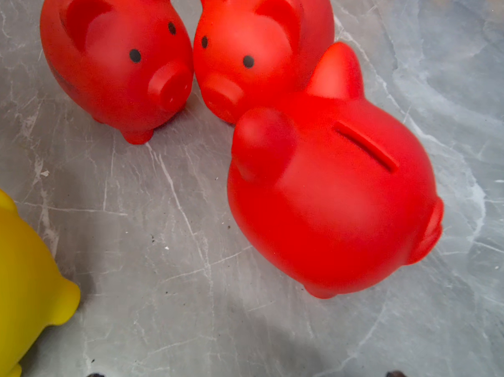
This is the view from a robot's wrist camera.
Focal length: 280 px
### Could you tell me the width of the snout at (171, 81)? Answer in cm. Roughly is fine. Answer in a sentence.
I'd say 3 cm.

